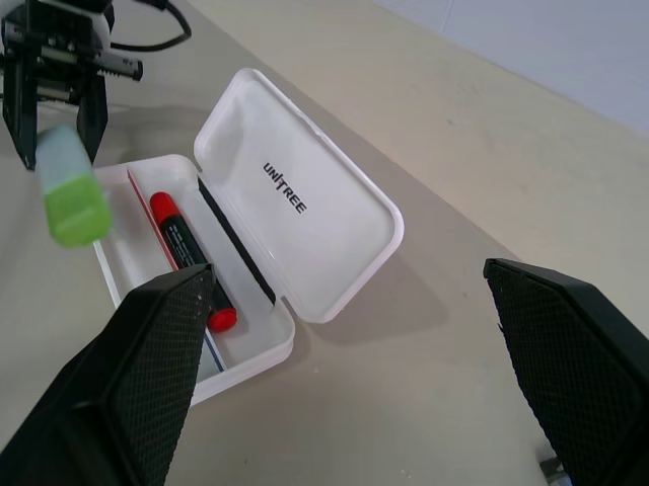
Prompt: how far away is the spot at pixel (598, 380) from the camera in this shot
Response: 63 millimetres.

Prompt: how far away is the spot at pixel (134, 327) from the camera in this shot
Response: 66 millimetres.

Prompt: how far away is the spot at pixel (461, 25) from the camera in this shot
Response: 613 millimetres.

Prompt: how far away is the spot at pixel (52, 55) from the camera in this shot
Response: 250 millimetres.

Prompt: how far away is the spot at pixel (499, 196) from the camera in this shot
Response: 387 millimetres.

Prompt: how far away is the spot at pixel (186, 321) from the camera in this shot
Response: 82 millimetres.

